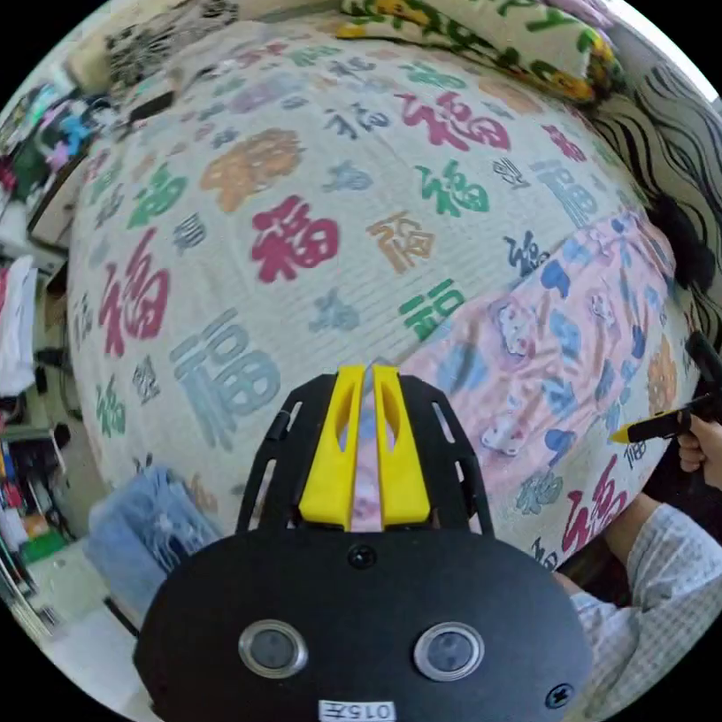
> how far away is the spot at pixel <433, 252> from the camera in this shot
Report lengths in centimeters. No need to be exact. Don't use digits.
thirty-three centimetres
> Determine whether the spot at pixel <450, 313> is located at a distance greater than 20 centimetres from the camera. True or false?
true
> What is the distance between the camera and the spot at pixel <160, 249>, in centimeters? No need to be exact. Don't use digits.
thirty-four centimetres
